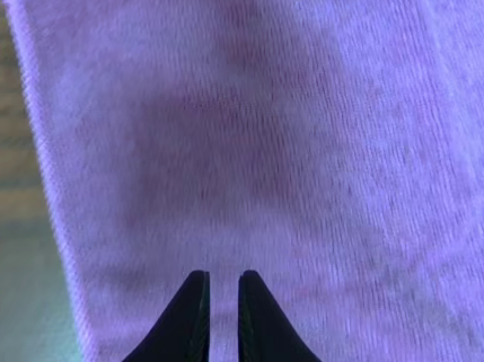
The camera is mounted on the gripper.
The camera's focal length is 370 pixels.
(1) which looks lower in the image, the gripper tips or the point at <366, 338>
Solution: the point at <366, 338>
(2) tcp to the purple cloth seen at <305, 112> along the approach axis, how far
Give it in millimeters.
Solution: 80 millimeters
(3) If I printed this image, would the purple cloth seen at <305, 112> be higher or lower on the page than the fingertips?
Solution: higher
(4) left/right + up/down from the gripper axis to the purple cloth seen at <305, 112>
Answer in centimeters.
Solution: 3.7 centimeters to the right, 2.1 centimeters up
